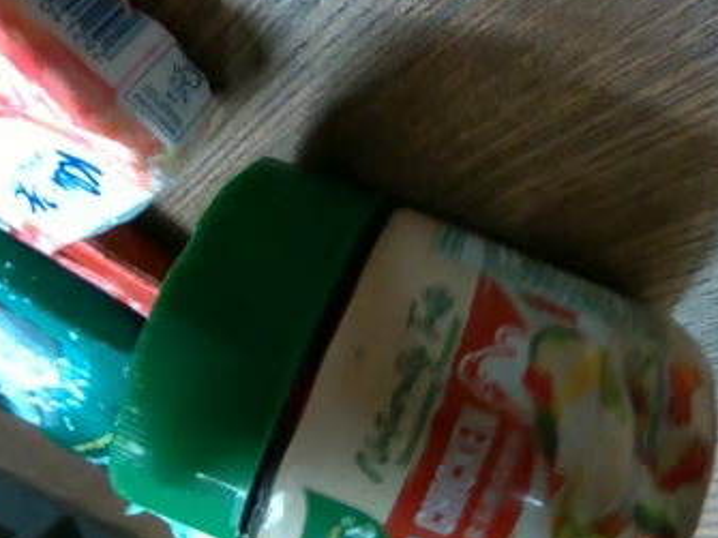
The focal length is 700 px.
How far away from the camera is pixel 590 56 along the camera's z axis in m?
0.100

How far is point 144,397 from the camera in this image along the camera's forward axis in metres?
0.102

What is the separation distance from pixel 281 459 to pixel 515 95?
0.066m

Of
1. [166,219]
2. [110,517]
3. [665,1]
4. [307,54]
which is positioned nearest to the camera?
[665,1]

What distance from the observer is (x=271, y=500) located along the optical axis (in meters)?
0.099

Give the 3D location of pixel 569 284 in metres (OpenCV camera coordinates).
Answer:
(0.035, 0.002, 0.113)

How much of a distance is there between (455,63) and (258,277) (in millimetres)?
45

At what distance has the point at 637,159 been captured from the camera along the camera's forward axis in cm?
11.0

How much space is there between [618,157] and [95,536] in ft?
1.584

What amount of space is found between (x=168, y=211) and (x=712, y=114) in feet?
0.392

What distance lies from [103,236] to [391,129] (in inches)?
3.11

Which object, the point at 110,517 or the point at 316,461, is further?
the point at 110,517

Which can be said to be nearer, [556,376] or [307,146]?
[556,376]

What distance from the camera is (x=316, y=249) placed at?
10.5 centimetres

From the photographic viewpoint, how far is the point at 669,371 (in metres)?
0.107

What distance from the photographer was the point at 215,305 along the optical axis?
10.1 cm

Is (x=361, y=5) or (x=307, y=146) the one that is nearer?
(x=361, y=5)

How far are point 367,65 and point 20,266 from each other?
116 millimetres

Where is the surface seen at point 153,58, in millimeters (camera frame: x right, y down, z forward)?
(-33, -34, 118)

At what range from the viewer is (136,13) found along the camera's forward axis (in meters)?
0.120

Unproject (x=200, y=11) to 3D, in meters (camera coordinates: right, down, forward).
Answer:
(-0.026, -0.043, 0.121)

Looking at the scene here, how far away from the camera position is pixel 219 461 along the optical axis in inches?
3.89

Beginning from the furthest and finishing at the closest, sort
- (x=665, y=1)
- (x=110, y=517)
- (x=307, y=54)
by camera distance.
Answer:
1. (x=110, y=517)
2. (x=307, y=54)
3. (x=665, y=1)
